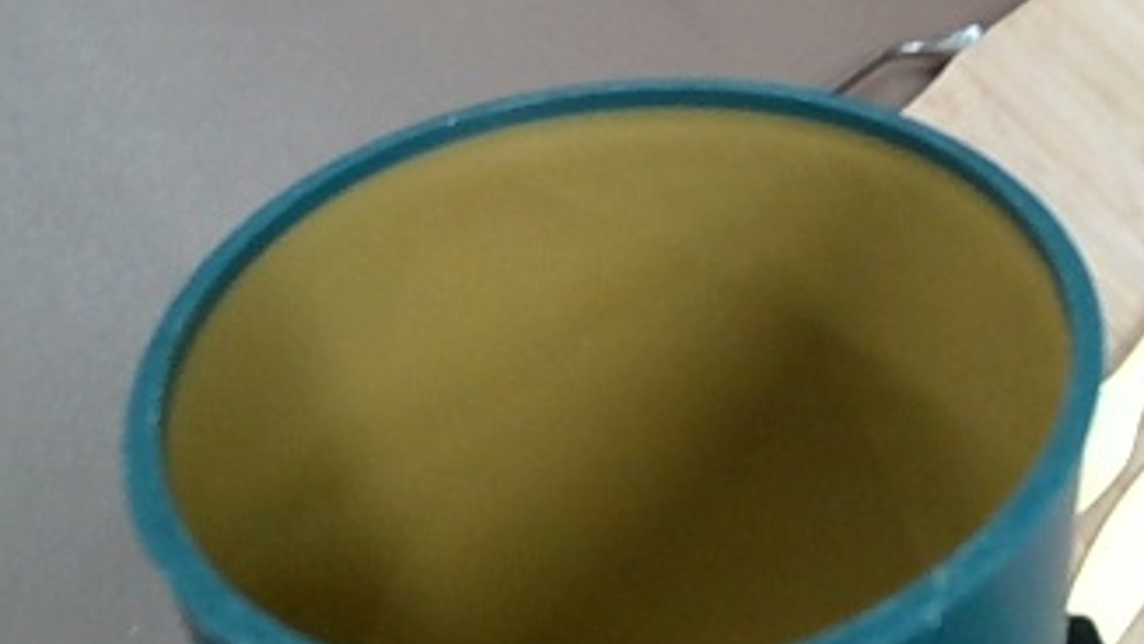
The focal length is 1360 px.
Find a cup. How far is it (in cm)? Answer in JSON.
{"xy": [603, 449], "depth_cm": 16.0}
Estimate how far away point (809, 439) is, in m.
0.153
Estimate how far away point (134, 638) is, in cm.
35.0
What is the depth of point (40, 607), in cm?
35.1
